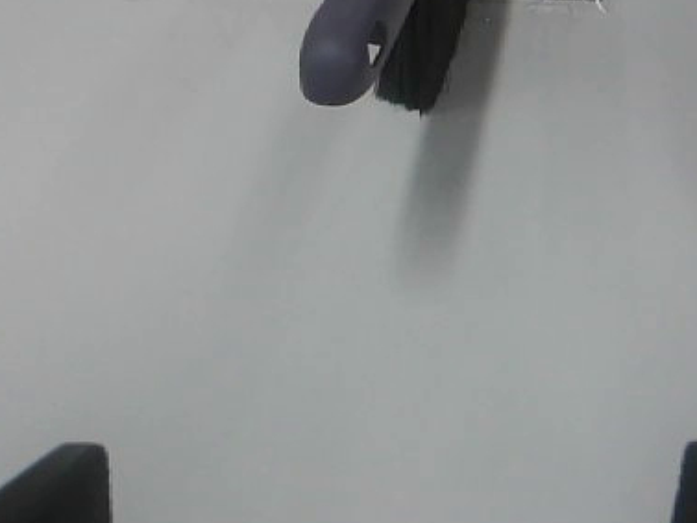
(1) Is the surface at (514, 438) in excess of 200 millimetres from the lens? (yes/no)
Solution: Yes.
(2) Which is the more faraway one, the surface at (47, 512) or the surface at (398, 8)?
Solution: The surface at (398, 8).
(3) Between the surface at (115, 279) and the surface at (47, 512), how far is it?
Solution: 337 millimetres.
(4) How far apart are the surface at (398, 8) and the surface at (679, 392) in real space, point to point?
Solution: 196 millimetres.
(5) What distance separates the surface at (180, 363) from the camera?
Solution: 399 millimetres.
